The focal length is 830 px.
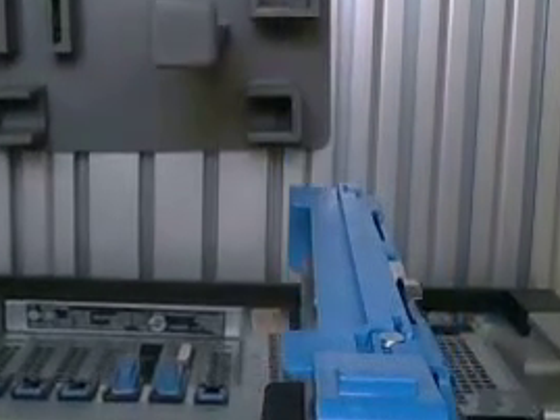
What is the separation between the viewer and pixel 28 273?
50.4 centimetres

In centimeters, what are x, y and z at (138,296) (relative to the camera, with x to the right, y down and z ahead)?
(-8.4, 5.1, 49.5)

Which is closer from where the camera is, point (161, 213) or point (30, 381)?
point (30, 381)

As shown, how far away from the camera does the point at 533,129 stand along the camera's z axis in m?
0.504

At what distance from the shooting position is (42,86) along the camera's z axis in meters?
0.471

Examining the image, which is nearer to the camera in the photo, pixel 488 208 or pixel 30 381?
pixel 30 381

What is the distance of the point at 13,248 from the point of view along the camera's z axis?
500 millimetres

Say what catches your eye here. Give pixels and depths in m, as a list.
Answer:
- disk [359, 317]: 0.155 m

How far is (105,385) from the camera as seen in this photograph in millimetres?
385

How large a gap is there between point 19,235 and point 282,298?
6.38 inches

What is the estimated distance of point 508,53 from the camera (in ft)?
1.623

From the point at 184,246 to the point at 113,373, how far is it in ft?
0.402

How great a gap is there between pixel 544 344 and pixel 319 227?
267 mm

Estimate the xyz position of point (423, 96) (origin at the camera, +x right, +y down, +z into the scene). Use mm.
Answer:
(87, -69, 496)

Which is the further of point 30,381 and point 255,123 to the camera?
point 255,123

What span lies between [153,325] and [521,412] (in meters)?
0.221

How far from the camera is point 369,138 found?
50.0cm

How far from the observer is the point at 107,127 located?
485 mm
